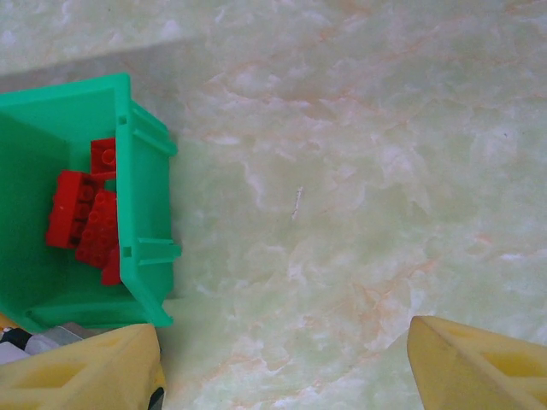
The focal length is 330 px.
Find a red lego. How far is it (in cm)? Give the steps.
Position in the image: (77, 187)
Edge pixels: (53, 245), (84, 172)
Apparent size = sqrt((84 - 53)^2 + (245 - 172)^2) = 79 px
Real size ≈ 6.4 cm
Depth = focal length * real size / apparent size = 330 * 6.4 / 79 = 26.7 cm
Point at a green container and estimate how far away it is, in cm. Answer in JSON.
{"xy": [49, 124], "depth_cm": 27.4}
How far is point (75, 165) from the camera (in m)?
0.311
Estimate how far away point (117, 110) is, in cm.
22.6
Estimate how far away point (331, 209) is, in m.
0.271
